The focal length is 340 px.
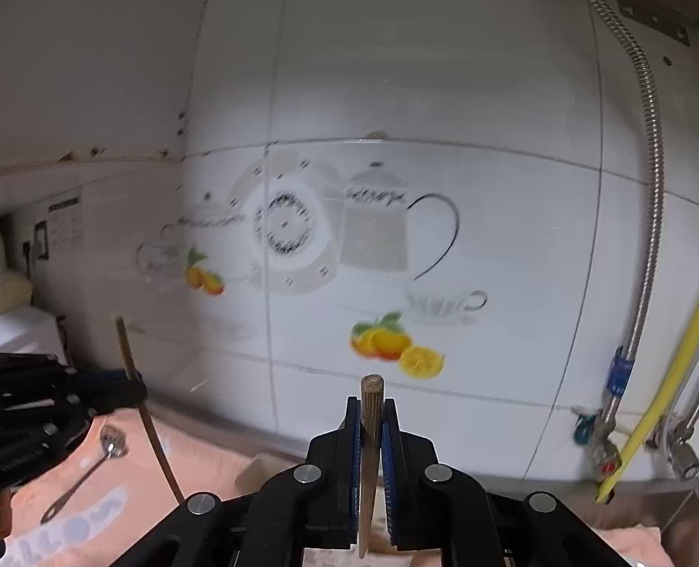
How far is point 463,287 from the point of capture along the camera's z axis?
0.31 metres

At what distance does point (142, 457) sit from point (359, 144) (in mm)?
585

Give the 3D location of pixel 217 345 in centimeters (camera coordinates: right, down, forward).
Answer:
(-17.2, 7.8, 41.6)

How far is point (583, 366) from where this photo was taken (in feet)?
0.93

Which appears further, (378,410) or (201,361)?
(201,361)

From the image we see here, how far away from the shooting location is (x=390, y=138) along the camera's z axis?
0.30 m

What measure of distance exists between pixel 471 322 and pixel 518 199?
12.7 centimetres

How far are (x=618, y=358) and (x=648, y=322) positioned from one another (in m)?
0.06

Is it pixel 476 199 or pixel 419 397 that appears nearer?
pixel 476 199

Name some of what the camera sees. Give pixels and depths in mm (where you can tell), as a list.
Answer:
- microwave (13,334)
- peach towel (90,528)
- slotted metal spoon (90,472): 396 mm

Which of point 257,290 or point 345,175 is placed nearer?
point 345,175

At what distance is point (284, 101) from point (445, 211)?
0.659 feet

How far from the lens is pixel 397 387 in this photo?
13.90 inches

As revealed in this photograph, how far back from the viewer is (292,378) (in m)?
0.39

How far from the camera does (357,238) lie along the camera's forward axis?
0.33 metres

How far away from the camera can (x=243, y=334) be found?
0.40m

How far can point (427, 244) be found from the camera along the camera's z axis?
1.014 feet

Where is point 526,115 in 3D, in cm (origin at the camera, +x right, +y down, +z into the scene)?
(15.7, -15.9, 25.3)
